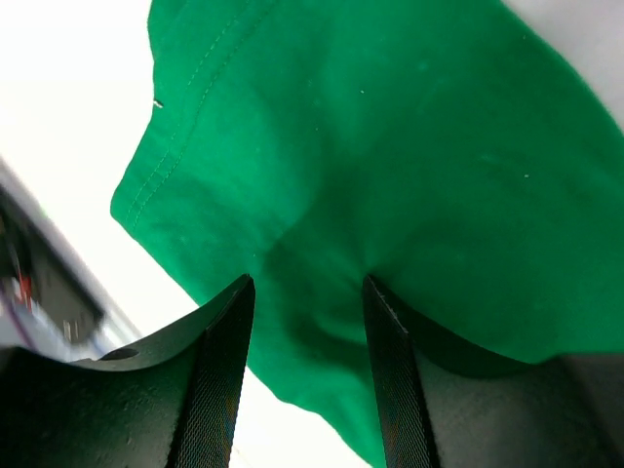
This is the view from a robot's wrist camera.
1. Estimate how far from the lens the green shirt at (390, 146) is.
[A] 325 mm
[B] 194 mm
[C] 116 mm
[C]
2. Checking: how far is the point at (129, 46) from my camera right now?
[A] 697 mm
[B] 159 mm
[C] 426 mm
[D] 261 mm
[B]
3. Which of the point at (365, 388) and the point at (536, 304) is at the front, depth-wise?
[A] the point at (536, 304)
[B] the point at (365, 388)
[A]
4. Is the point at (40, 327) or is the point at (74, 223) the farther one from the camera?
[A] the point at (40, 327)
[B] the point at (74, 223)
[A]
5. Please report the distance between the lens and the point at (137, 314).
[A] 258 mm
[B] 516 mm
[C] 2060 mm
[D] 1031 mm
[A]
